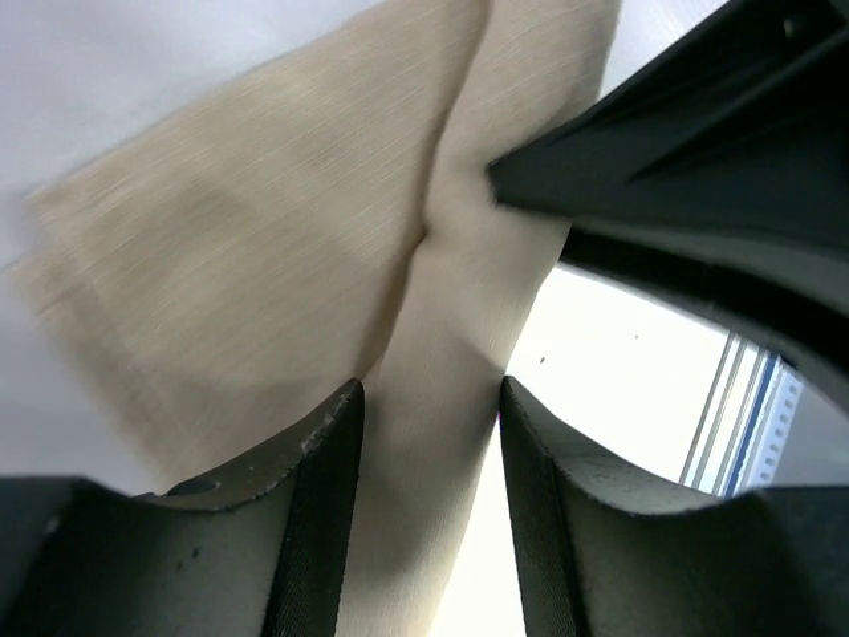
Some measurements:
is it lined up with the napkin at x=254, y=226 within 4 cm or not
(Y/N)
N.
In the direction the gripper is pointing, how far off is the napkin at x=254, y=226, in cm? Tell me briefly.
The along-axis distance from the fingertips to the napkin at x=254, y=226 works out to 2.2 cm.
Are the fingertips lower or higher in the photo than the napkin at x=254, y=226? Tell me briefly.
The fingertips are lower in the photo.
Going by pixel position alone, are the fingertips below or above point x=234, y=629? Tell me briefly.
In the shot, the fingertips are above point x=234, y=629.
